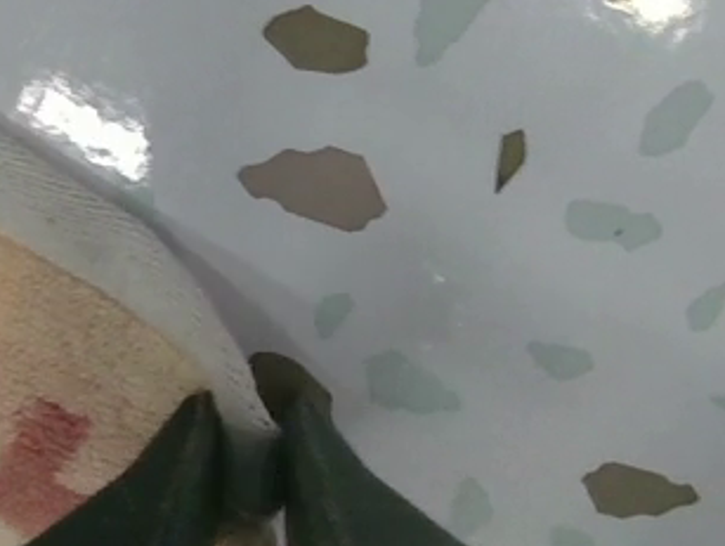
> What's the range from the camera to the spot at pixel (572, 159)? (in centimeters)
13.5 centimeters
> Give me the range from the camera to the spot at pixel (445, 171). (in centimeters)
13.4 centimeters
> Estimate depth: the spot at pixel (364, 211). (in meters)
0.136 meters
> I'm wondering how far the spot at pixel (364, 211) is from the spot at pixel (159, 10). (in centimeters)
4.0 centimeters
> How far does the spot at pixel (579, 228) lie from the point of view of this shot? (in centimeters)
13.9 centimeters
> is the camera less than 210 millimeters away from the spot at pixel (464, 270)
yes
